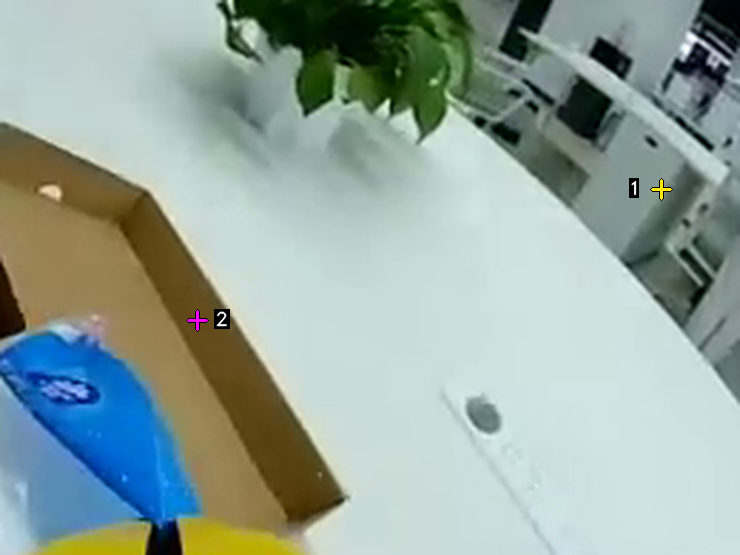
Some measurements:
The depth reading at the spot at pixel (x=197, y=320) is 418 mm.
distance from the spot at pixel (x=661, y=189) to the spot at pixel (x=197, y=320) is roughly 2931 mm
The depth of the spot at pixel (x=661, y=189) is 2797 mm.
